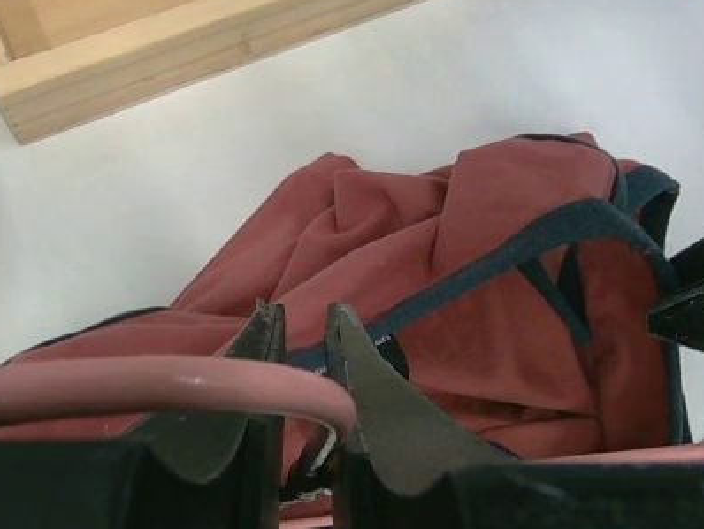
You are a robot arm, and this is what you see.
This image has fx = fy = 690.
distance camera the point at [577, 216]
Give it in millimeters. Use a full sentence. The point at [577, 216] has a depth from the camera of 250 millimeters.
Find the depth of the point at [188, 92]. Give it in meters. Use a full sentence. The point at [188, 92] is at a depth of 0.377 meters.
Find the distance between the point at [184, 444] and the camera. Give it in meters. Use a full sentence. Relative to the camera, the point at [184, 444] sits at a depth of 0.077 meters.
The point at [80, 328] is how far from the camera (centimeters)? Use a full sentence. From the lens, the point at [80, 328] is about 33.1 centimeters away.
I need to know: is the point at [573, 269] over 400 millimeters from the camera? No
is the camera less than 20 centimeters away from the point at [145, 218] No
